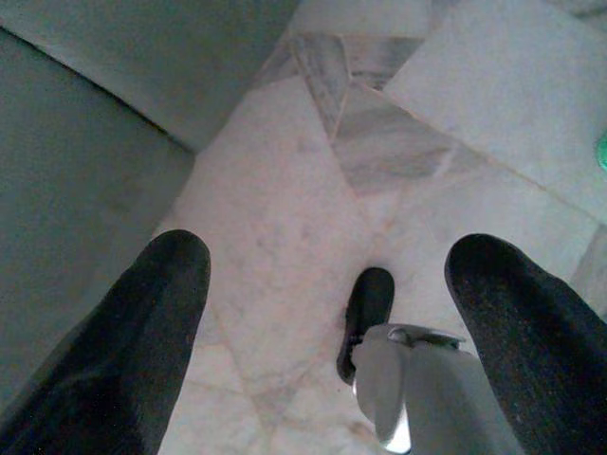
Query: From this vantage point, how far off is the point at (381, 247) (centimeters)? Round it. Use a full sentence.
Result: The camera is separated from the point at (381, 247) by 66 cm.
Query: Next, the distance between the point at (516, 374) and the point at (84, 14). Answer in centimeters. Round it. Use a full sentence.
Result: The estimated distance from the point at (84, 14) to the point at (516, 374) is 32 cm.
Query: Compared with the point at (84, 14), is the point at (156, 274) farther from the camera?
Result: No
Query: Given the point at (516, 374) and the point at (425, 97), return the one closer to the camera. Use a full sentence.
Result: Of the point at (516, 374) and the point at (425, 97), the shallower in depth is the point at (516, 374).
